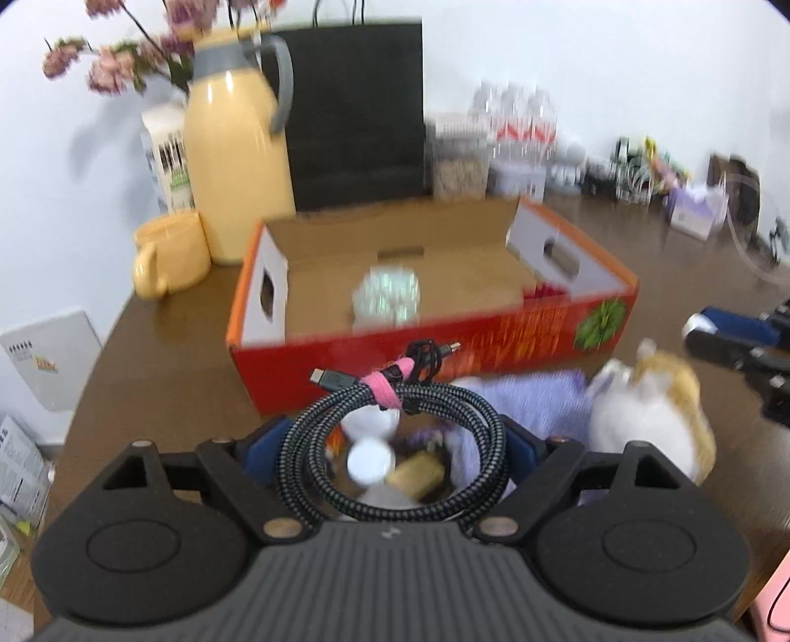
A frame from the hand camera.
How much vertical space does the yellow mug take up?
0.073 m.
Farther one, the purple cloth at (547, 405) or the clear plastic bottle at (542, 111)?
The clear plastic bottle.
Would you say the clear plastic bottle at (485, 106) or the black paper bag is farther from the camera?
The clear plastic bottle.
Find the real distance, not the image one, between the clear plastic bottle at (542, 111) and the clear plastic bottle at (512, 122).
0.083 m.
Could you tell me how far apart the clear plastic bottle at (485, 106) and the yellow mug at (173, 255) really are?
0.612 m.
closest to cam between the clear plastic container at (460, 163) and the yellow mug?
The yellow mug.
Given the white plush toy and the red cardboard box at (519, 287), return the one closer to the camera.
The white plush toy.
